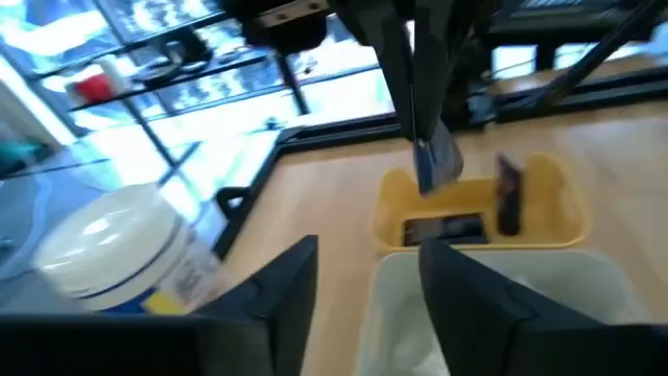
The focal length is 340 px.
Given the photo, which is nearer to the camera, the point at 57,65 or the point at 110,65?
the point at 110,65

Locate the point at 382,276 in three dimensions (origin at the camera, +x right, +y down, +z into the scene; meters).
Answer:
(0.045, 0.084, 0.333)

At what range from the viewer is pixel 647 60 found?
586 millimetres

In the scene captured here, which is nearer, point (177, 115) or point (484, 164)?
point (484, 164)

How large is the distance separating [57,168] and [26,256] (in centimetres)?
179.9

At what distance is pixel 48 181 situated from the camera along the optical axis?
3.667 m

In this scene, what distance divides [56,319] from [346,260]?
0.427 meters

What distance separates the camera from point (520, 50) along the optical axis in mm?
767

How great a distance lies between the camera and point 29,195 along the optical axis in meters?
3.489

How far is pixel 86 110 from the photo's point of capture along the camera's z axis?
234.7 centimetres

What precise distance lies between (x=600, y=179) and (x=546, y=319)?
0.484 metres

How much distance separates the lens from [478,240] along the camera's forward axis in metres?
0.383

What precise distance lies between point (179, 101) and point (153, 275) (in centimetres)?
397.8

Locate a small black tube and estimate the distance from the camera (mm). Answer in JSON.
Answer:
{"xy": [436, 165], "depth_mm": 152}

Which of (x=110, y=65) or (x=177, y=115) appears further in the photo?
(x=177, y=115)

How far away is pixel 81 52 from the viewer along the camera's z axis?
143.57 inches

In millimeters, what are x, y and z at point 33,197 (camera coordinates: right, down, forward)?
(-3081, 66, 3397)

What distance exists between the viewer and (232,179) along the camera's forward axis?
2.549m
